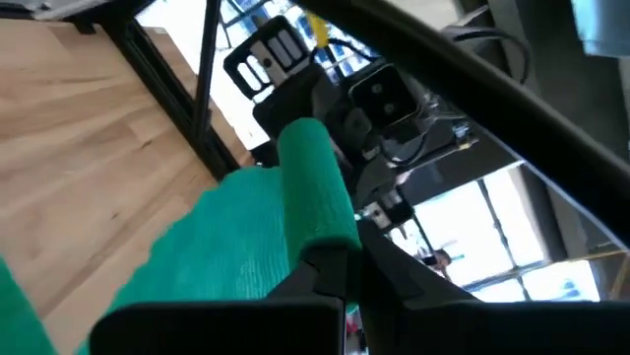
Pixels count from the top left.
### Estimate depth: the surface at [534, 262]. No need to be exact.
Estimated at 348 cm.

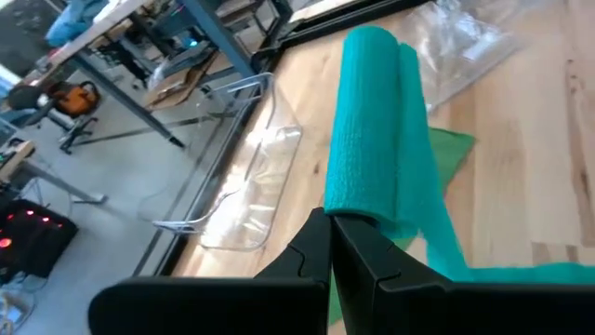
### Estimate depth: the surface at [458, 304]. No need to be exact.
Estimated at 3 cm.

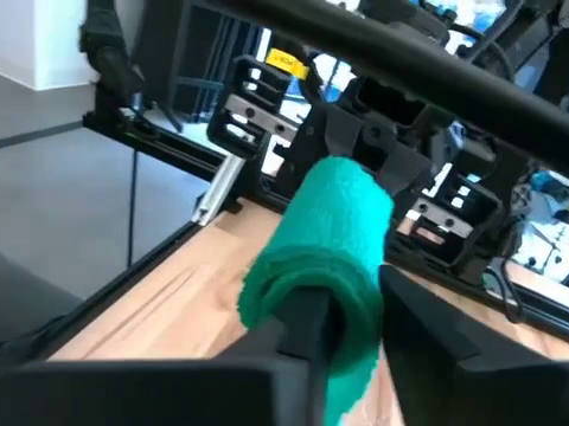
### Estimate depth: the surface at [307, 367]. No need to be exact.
Estimated at 6 cm.

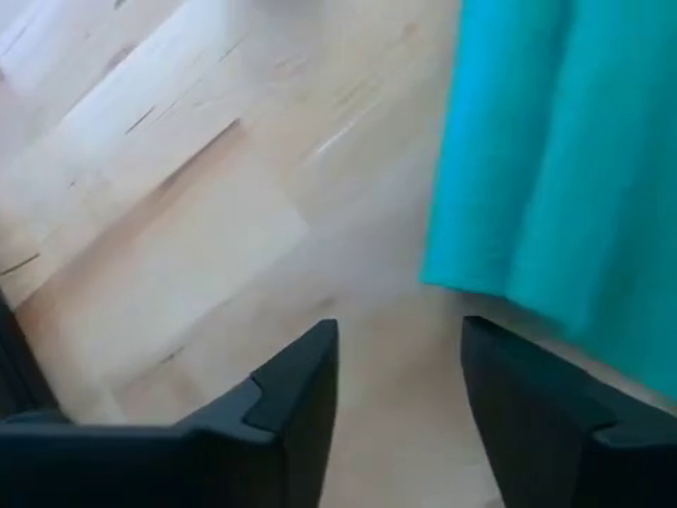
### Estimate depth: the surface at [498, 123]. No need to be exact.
Estimated at 10 cm.

